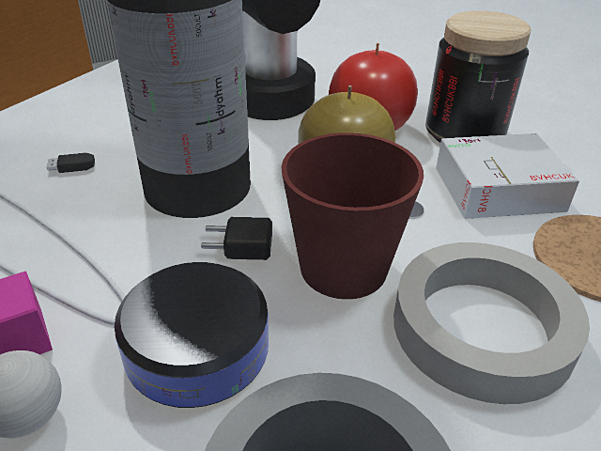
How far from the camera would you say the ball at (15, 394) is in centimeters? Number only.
26.7
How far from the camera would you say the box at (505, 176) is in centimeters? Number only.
43.2
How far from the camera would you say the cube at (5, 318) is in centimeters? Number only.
30.6
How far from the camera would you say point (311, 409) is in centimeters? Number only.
26.0
